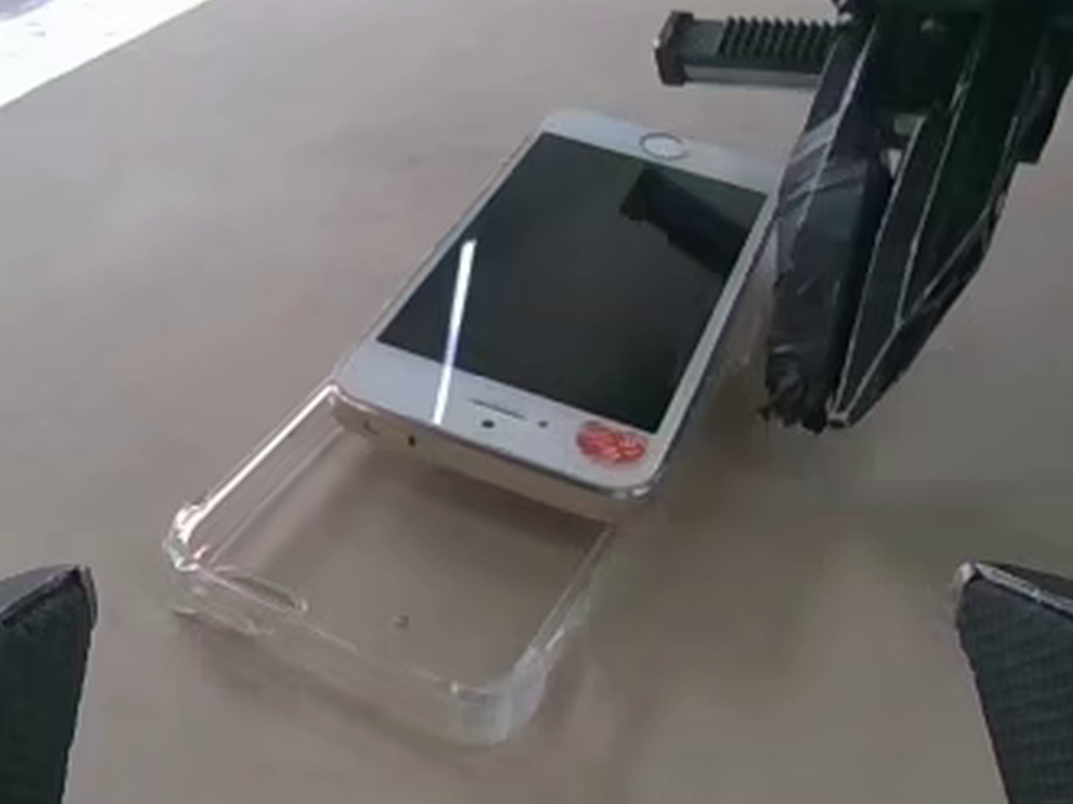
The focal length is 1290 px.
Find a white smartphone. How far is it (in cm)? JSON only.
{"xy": [542, 354], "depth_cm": 21.2}
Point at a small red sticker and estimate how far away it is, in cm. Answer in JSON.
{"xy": [607, 442], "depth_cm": 19.8}
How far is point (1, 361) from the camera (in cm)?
22.4
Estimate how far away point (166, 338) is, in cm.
23.3
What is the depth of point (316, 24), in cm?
32.9
